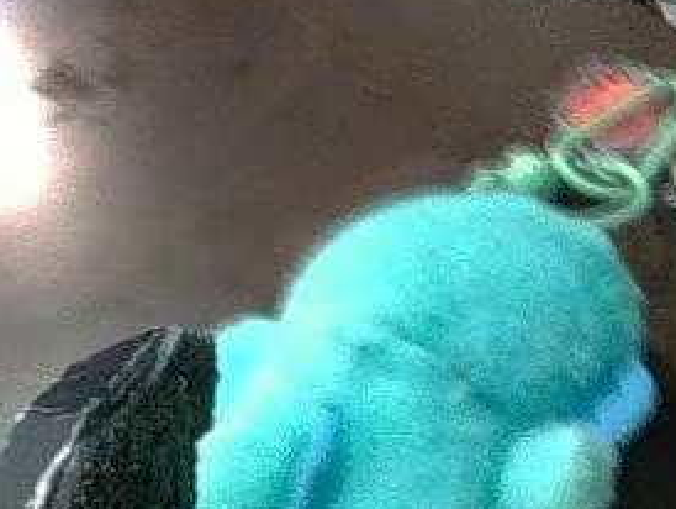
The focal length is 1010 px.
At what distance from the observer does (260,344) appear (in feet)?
0.606

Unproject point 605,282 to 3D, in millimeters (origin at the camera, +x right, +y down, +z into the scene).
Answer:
(48, 5, 183)

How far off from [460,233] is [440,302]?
0.051ft

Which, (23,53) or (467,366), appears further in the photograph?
(23,53)

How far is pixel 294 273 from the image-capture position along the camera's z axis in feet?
0.749

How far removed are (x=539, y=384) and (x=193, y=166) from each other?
0.122 meters

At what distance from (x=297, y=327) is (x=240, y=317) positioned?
43 millimetres

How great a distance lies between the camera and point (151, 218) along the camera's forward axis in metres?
0.251

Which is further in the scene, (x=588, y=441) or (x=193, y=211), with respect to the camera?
(x=193, y=211)

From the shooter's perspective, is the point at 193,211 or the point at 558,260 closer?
the point at 558,260

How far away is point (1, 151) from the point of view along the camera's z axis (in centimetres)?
27.9

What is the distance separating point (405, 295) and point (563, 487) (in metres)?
0.041

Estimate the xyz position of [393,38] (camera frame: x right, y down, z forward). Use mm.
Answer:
(15, -59, 280)

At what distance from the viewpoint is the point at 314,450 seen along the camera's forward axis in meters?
0.164

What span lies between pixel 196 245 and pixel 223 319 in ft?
0.084

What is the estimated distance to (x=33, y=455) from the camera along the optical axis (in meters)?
0.084

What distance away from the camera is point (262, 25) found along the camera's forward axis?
29.6cm

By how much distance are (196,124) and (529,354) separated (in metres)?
0.133

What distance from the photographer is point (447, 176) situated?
238 millimetres

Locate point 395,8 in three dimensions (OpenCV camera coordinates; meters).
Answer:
(0.016, -0.070, 0.289)

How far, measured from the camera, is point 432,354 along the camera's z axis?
6.70 inches
